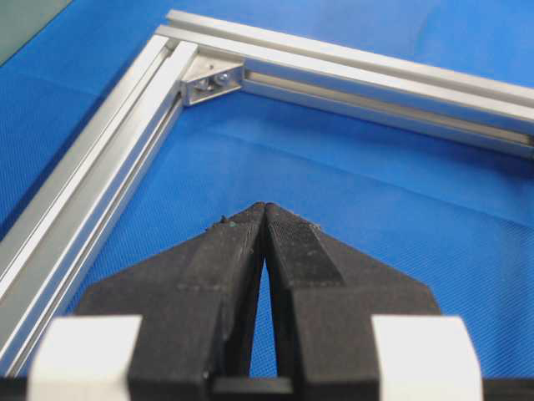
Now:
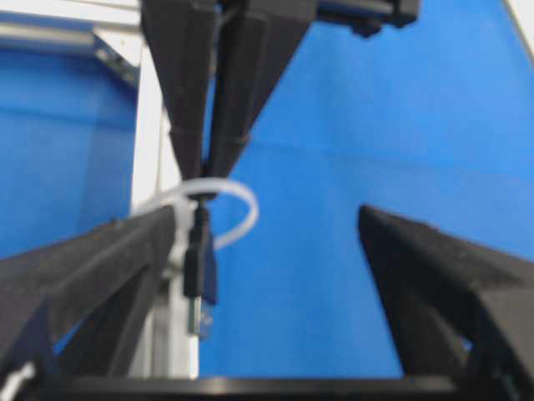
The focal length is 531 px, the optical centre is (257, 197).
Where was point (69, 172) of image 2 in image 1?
[521, 287]
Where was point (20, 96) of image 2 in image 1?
[458, 192]
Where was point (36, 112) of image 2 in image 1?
[476, 212]
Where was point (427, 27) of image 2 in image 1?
out of view
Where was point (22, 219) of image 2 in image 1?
[484, 333]
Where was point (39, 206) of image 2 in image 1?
[498, 322]
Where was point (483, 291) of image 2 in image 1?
on the gripper
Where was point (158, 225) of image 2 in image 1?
on the gripper
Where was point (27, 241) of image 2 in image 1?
[493, 361]
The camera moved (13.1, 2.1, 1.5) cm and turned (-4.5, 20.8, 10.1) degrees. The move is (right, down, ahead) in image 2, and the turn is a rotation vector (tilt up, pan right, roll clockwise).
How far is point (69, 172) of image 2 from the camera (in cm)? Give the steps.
Same point in image 1: (521, 287)
Lens distortion: small
Without the rotation = (521, 287) rotated by (4.5, -20.8, -10.1) degrees = (316, 211)
Shift in x = 316 - 69 = 247 px
Pixels from centre = 316 - 257 = 59 px
Depth = (focal length × move right - pixels from centre × move ahead) / shift = (531 × 13.1 - 59 × 1.5) / 247 = (6956.1 - 88.5) / 247 = 6867.6 / 247 = 27.8 cm
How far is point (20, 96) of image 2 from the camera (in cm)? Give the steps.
Same point in image 1: (458, 192)
Lens distortion: small
Without the rotation = (458, 192) rotated by (4.5, -20.8, -10.1) degrees = (250, 135)
Shift in x = 250 - 20 = 230 px
Pixels from centre = 250 - 257 = -7 px
Depth = (focal length × move right - pixels from centre × move ahead) / shift = (531 × 13.1 - (-7) × 1.5) / 230 = (6956.1 - (-10.5)) / 230 = 6966.6 / 230 = 30.3 cm
